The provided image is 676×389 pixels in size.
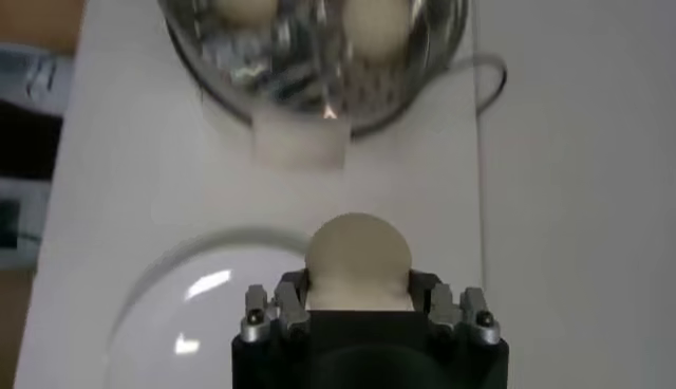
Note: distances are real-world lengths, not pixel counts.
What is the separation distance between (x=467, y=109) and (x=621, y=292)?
0.401m

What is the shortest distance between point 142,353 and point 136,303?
5.8 centimetres

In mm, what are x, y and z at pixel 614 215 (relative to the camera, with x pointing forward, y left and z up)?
(595, -473, -33)

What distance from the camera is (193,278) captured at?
42.2cm

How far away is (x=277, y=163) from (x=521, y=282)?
0.409 metres

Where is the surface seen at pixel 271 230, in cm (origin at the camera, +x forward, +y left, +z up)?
(46.9, 9.5, -4.7)

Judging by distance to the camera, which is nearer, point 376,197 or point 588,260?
point 376,197

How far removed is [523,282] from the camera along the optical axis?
52.9cm

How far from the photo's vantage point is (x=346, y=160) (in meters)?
0.508

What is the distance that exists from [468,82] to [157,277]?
55.0 cm

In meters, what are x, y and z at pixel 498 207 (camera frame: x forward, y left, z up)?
(0.541, -0.245, -0.018)

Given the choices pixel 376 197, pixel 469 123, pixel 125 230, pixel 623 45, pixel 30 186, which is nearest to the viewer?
pixel 125 230

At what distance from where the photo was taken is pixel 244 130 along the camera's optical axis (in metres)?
0.481

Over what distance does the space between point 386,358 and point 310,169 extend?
1.250 ft

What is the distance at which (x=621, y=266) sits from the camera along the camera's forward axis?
581 millimetres

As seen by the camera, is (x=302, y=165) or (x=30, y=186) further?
(x=30, y=186)

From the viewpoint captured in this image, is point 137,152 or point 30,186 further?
point 30,186

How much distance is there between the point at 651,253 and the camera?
1.961ft

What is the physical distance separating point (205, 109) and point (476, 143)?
1.374 feet

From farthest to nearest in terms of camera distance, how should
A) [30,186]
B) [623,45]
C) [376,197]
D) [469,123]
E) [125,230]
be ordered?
[30,186], [623,45], [469,123], [376,197], [125,230]

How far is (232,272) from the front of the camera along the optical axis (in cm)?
43.6

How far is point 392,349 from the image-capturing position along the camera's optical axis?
5.36 inches

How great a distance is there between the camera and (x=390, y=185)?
518mm
